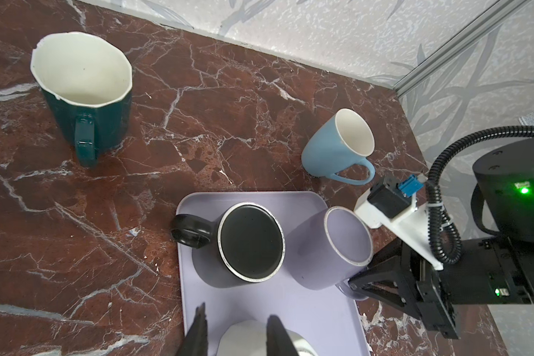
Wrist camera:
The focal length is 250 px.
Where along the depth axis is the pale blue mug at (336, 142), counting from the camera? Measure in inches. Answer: The pale blue mug at (336, 142) lies at roughly 15.3 in from the camera.
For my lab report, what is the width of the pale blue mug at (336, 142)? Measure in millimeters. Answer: The pale blue mug at (336, 142) has a width of 99 mm.
